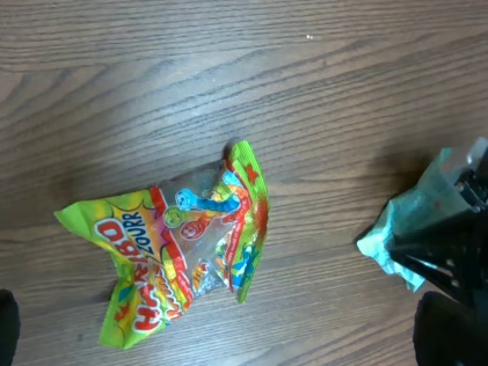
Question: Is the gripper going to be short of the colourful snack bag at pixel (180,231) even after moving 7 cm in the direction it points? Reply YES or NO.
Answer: YES

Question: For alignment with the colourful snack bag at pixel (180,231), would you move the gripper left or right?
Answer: Going by the photo, left.

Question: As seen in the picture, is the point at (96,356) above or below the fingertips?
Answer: In the picture, the point at (96,356) is below the fingertips.

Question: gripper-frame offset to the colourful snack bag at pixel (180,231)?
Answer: It's 2.4 cm left, 8.9 cm down and 17.0 cm forward.

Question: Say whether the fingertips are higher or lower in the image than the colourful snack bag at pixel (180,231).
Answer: The fingertips are lower in the image.

